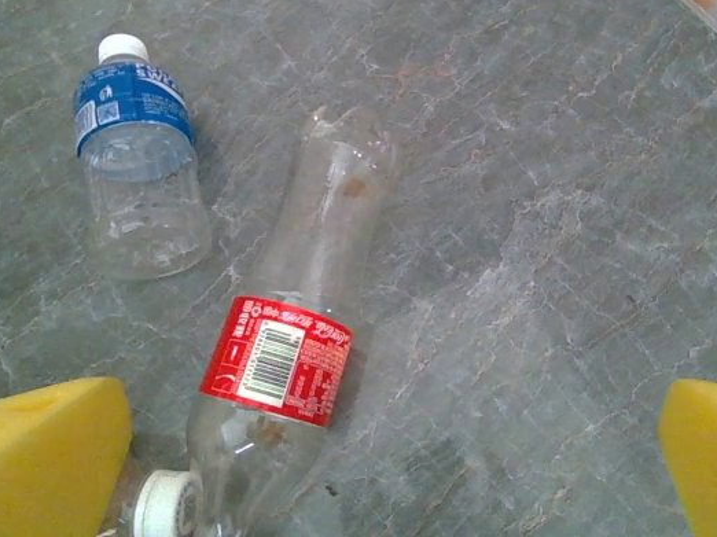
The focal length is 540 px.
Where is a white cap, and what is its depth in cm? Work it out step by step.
Pixel: (169, 506)
Edge pixels: (136, 503), (202, 503)
Apparent size = 202 - 136 = 66 px
Physical size: about 2.7 cm
Distance = focal length * physical size / apparent size = 540 * 2.7 / 66 = 22.1 cm
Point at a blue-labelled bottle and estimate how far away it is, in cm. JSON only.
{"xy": [150, 227], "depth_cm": 27.3}
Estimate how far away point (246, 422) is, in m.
0.225
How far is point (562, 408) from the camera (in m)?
0.271
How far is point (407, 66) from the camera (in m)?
0.377
